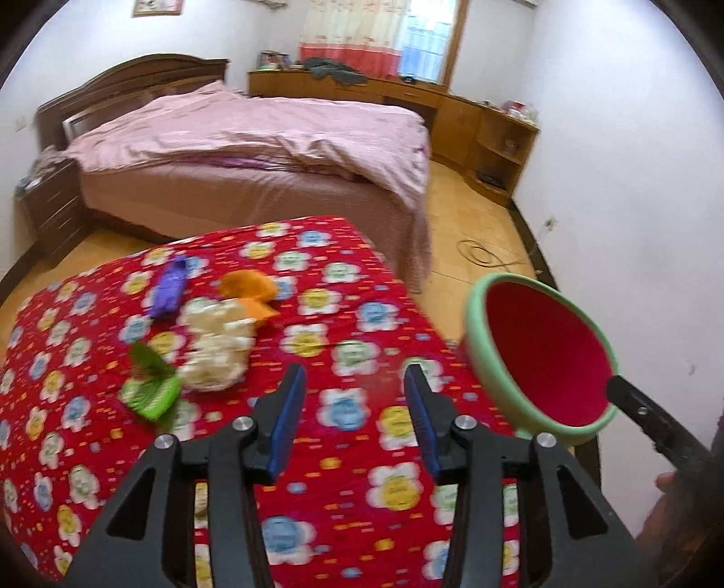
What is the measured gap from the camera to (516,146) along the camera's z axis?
1929mm

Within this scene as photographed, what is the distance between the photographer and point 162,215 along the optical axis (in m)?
0.913

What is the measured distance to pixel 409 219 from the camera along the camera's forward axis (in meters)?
0.769

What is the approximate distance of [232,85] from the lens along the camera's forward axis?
2.206 metres

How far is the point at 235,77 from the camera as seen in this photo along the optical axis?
217.4 centimetres

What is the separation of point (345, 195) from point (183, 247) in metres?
0.537

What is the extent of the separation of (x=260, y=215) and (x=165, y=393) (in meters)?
0.765

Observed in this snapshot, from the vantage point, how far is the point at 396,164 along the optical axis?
72.2 cm

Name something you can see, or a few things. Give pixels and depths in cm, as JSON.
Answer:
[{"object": "green-rimmed red bin", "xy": [539, 358], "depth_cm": 38.2}, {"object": "red flowered cloth", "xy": [344, 281], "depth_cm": 30.4}, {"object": "green wrapper", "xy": [152, 394], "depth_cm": 16.8}, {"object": "purple wrapper", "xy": [170, 290], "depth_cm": 23.0}, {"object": "crumpled white wad", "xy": [213, 348], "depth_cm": 18.3}]

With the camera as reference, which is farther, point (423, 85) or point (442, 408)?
point (423, 85)

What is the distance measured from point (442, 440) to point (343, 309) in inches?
8.19

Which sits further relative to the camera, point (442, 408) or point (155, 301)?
point (155, 301)

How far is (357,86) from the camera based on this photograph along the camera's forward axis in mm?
2340

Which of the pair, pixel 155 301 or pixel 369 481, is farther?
pixel 155 301

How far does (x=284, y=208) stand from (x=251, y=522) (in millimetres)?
850

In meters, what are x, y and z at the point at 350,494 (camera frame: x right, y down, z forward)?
(-0.006, 0.134, 0.157)

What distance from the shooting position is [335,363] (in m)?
0.232

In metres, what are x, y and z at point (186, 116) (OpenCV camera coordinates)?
(-1.121, -1.183, 1.252)
